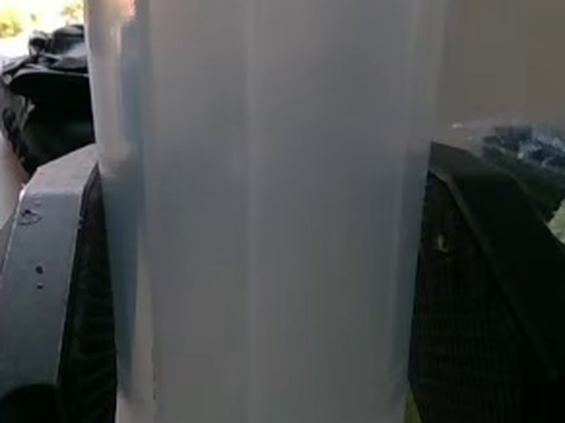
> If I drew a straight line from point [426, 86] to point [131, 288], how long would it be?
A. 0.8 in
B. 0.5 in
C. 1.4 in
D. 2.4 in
C.
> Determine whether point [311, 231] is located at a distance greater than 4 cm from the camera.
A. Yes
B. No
A.
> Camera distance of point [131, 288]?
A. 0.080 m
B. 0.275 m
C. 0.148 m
A.
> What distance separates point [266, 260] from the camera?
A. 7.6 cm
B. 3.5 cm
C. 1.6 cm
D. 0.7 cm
A.
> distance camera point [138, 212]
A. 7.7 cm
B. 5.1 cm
A.
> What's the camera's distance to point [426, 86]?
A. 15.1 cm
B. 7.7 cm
B.
